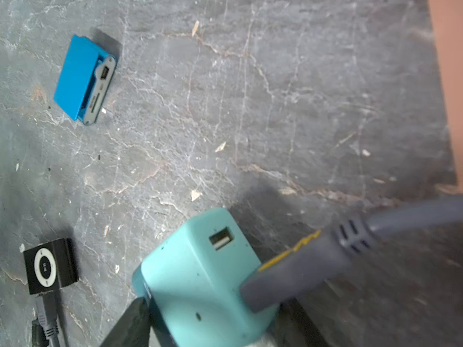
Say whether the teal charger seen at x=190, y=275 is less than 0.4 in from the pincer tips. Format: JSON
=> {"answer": false}
